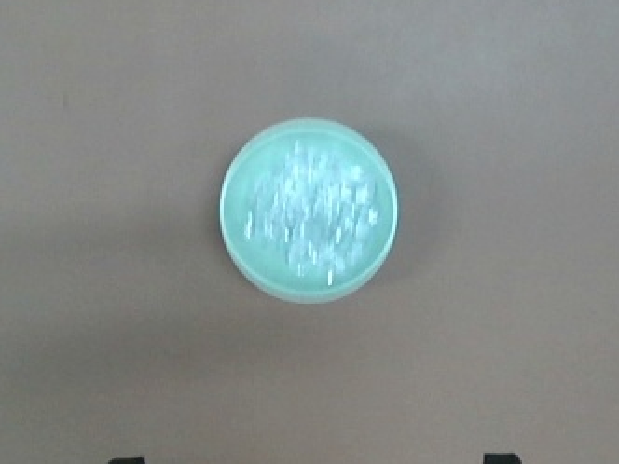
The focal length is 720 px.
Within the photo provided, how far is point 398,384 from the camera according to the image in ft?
2.03

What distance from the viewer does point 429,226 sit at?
0.60 metres

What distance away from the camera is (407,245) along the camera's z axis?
60.0 centimetres

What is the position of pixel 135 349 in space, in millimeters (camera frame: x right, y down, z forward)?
(-147, 99, 625)

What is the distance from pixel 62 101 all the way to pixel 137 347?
0.698ft

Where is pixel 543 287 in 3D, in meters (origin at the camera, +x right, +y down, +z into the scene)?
(0.199, 0.048, 0.600)

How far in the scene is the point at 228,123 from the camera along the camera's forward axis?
592mm

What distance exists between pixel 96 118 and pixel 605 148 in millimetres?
418

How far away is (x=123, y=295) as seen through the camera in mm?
619

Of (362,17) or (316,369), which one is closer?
(362,17)

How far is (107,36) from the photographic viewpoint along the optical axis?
586 millimetres

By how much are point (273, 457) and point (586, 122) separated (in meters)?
0.39

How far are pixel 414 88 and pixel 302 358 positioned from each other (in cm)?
24.5

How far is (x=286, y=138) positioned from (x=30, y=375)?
0.30 metres

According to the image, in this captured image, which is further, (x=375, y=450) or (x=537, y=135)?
(x=375, y=450)

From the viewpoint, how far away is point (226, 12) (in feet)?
1.90

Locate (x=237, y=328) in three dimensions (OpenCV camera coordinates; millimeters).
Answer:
(-60, 82, 618)

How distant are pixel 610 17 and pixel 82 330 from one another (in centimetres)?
50.8

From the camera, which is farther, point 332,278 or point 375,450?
point 375,450

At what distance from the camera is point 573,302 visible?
0.60m

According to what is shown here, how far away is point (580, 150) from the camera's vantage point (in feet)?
1.90
